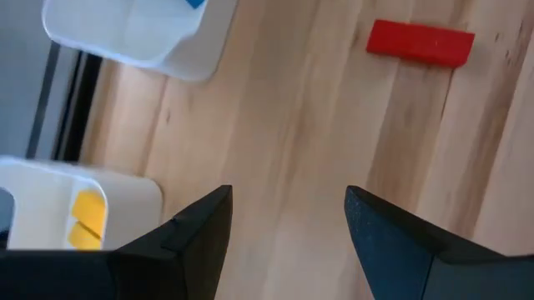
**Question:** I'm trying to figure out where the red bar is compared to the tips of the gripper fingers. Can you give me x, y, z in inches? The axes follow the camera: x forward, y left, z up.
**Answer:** (4.1, -4.7, 4.1)

